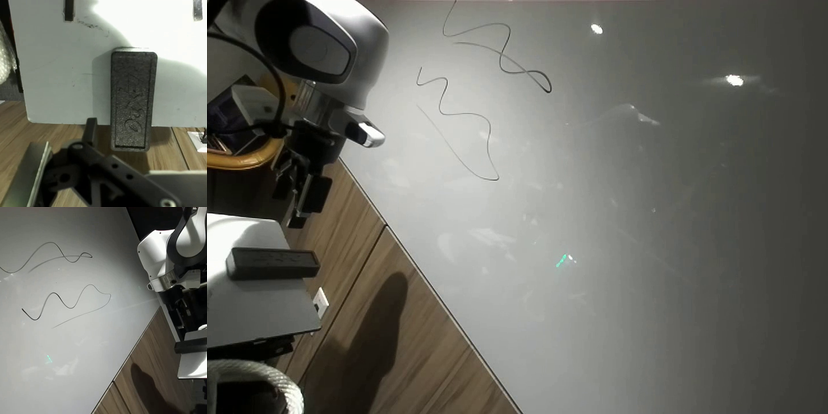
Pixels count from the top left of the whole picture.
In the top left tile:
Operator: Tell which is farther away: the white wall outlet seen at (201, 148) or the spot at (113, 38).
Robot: The white wall outlet seen at (201, 148) is farther.
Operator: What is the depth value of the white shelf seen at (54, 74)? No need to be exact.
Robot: The depth is 27 cm.
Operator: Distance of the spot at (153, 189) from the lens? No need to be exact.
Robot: 7 cm or so.
